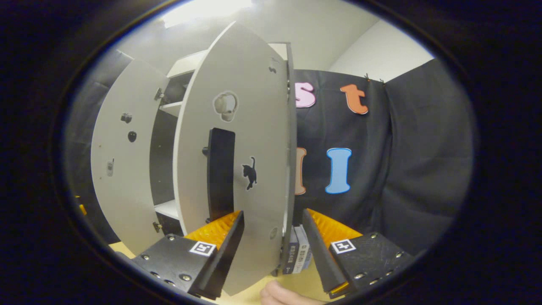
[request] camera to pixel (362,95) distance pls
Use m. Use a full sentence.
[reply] The depth of pixel (362,95) is 0.738m.
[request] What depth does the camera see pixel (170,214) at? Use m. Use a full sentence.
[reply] The estimated depth of pixel (170,214) from the camera is 0.349m.
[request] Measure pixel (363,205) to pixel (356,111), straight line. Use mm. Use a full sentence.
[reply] The direct distance between pixel (363,205) and pixel (356,111) works out to 735mm.
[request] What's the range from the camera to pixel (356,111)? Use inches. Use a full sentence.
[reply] Looking through the camera, pixel (356,111) is about 29.3in away.
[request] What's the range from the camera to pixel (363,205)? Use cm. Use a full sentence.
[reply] The camera sees pixel (363,205) at a depth of 73.4cm.
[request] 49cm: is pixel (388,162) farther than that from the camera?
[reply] Yes.
